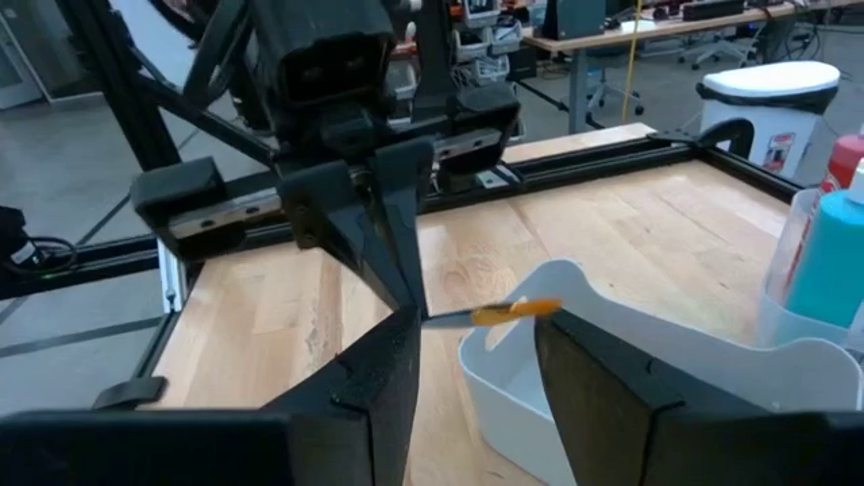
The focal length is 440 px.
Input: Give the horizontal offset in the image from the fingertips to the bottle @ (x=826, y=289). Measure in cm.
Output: 23.3 cm right or so.
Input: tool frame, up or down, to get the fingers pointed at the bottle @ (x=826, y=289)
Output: You'd move down.
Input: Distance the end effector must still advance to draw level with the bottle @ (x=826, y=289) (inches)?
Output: Close to 5.8 in.
